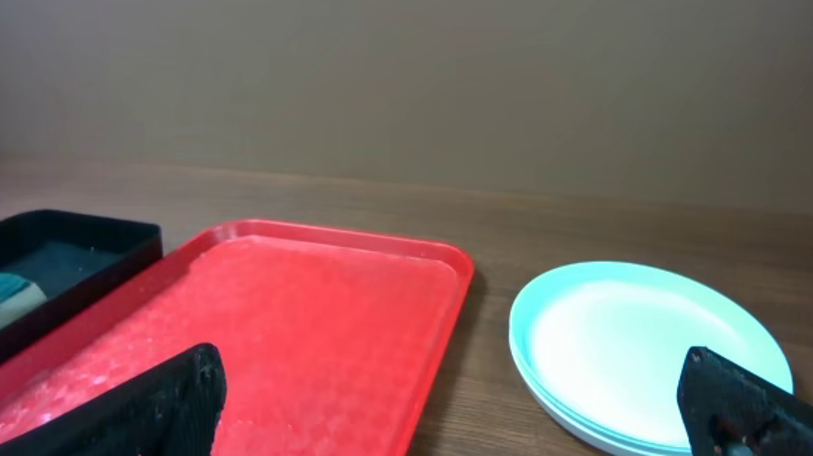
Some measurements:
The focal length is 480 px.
measured fingertip distance to the tray at [320, 304]: 34 cm
remaining stroke from the gripper tips to the plate at [610, 319]: 23 cm
